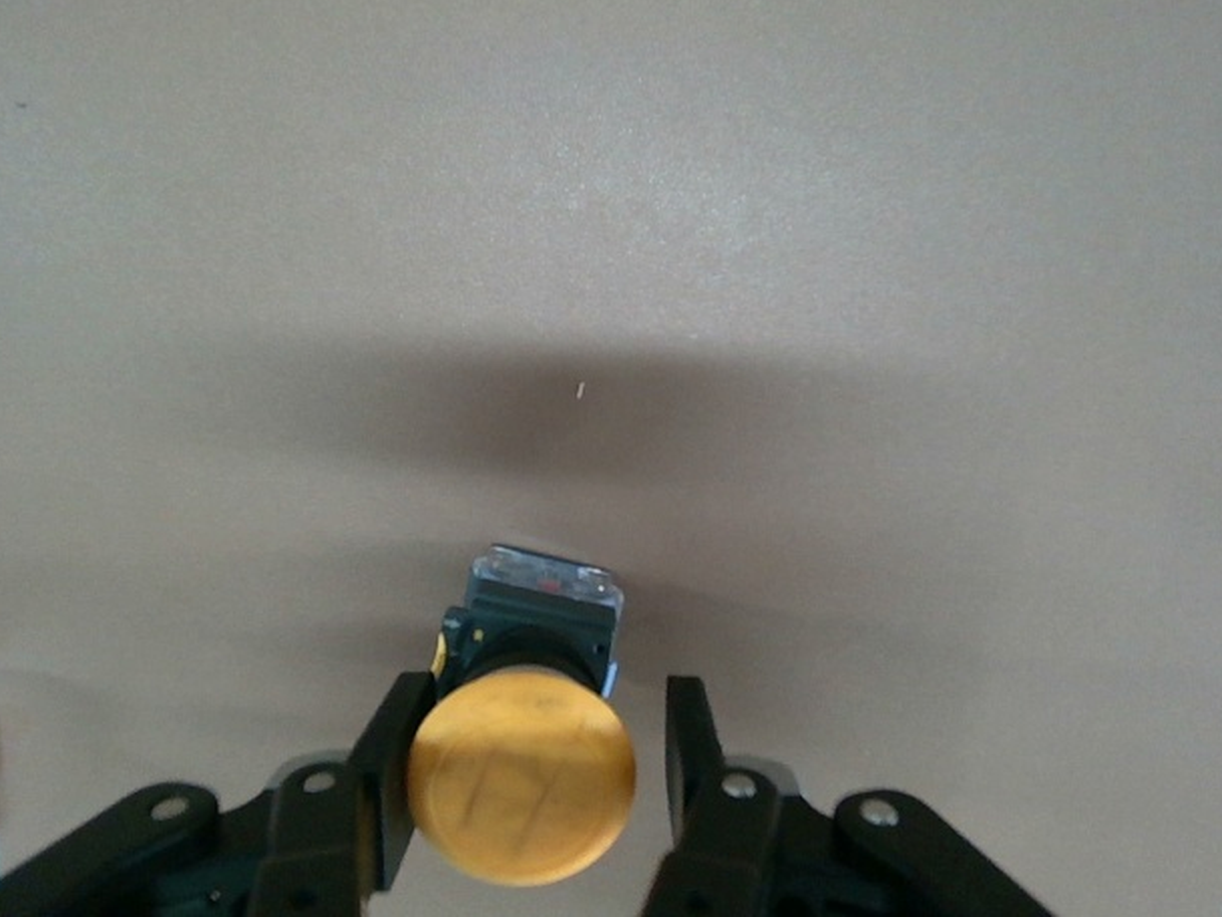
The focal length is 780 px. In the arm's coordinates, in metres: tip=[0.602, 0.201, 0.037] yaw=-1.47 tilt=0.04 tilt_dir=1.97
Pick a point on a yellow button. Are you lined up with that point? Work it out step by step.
Yellow button: pixel (523, 777)
Spot straight below the gripper: (554, 720)
Offset right in the image ≈ -0.001 m
Offset up in the image ≈ 0.009 m (measured parallel to the ground, though from here the point appears below the landing spot)
Image right, in the arm's axes = (cos(yaw), sin(yaw)) = (cos(-1.47), sin(-1.47)) = (0.101, -0.995)
Image up, in the arm's axes = (-sin(yaw), cos(yaw)) = (0.995, 0.101)
Move = offset right × image right + offset up × image up = -0.001 × (0.101, -0.995) + 0.009 × (0.995, 0.101) = (0.009, 0.002) m
Goal = tip + move = (0.602, 0.201) + (0.009, 0.002) = (0.611, 0.203) m
Distance to move = √(0.009² + 0.002²) = 0.009 m
Lined up (within 0.02 m)? 0.009 < 0.02, so yes
